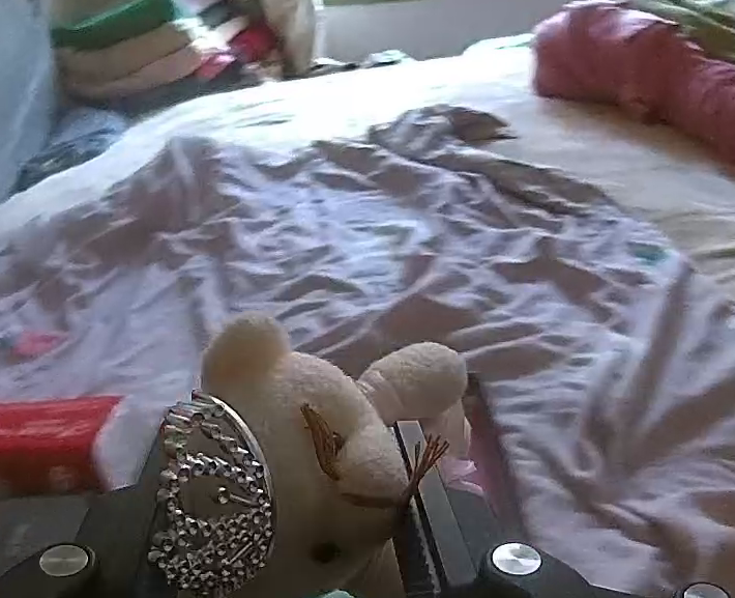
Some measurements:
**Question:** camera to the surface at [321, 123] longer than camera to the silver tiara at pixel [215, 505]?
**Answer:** yes

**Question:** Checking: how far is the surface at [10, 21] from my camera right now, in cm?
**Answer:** 154.5

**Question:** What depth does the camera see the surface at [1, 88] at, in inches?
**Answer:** 55.7

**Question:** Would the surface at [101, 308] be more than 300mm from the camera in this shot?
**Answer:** yes

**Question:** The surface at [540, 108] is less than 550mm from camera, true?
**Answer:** no

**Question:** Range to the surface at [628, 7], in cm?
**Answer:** 110.0

